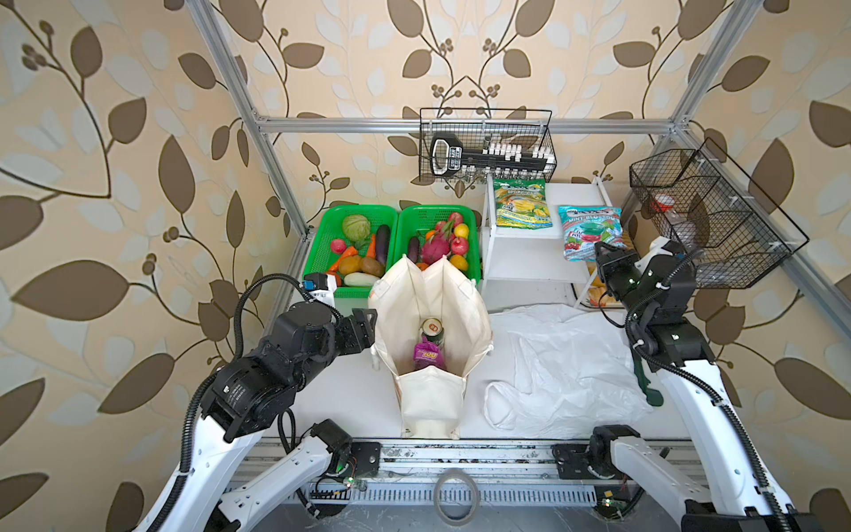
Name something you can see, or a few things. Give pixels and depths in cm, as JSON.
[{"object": "yellow lemon", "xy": [461, 230], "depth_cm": 112.3}, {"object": "red apple", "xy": [459, 245], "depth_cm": 108.2}, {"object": "green cabbage", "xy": [357, 227], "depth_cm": 113.0}, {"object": "pink dragon fruit", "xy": [439, 246], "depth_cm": 107.0}, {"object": "dark purple eggplant", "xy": [383, 233], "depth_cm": 116.0}, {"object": "roll of clear tape", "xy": [466, 476], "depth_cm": 74.9}]
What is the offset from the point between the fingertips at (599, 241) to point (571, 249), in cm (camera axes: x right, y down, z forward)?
-5.9, 1.7, 0.6
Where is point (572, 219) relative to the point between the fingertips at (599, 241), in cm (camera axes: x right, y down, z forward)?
-3.8, -5.5, 4.7
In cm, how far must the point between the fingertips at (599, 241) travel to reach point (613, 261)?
10.8
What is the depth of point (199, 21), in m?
0.73
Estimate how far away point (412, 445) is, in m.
0.78
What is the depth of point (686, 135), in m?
0.88
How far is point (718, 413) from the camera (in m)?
0.43
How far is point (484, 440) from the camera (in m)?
0.78
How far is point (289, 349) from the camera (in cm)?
41.0
